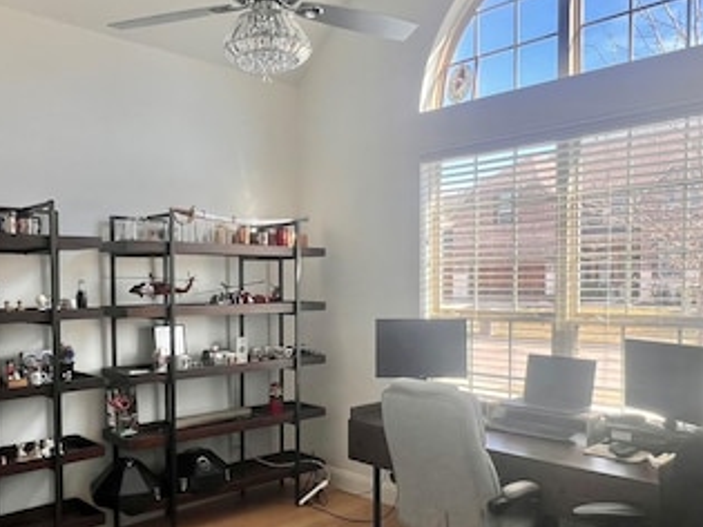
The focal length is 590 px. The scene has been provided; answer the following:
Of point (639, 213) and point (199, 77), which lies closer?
point (639, 213)

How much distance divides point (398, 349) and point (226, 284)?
54.1 inches

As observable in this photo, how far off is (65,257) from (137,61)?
131cm

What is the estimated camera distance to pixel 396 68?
12.8ft

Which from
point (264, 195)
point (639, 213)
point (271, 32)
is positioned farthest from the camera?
point (264, 195)

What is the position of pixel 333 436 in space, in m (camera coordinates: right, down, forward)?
(-0.14, 1.27, 4.17)

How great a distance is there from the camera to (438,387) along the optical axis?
91.8 inches

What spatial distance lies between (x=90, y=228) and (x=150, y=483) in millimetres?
1534

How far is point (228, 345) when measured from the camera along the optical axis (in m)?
4.07

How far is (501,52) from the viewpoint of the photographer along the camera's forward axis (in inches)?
140

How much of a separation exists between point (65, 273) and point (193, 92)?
4.85ft

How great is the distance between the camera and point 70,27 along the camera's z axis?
3373 mm

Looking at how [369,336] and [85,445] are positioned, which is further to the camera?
[369,336]

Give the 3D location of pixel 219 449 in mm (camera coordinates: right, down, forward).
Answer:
(-942, 1328, 3983)

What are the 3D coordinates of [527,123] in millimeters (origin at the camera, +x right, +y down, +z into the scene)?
(934, -733, 3320)

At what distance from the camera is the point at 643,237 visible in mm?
2906

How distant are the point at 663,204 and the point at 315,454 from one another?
9.19 ft

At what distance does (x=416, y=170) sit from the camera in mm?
3807

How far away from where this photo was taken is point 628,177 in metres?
2.97

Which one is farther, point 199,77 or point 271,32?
point 199,77

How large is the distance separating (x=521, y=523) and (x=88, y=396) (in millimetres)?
2472

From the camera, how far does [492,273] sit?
347cm

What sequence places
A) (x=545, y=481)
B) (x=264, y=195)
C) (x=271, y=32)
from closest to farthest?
(x=271, y=32) < (x=545, y=481) < (x=264, y=195)
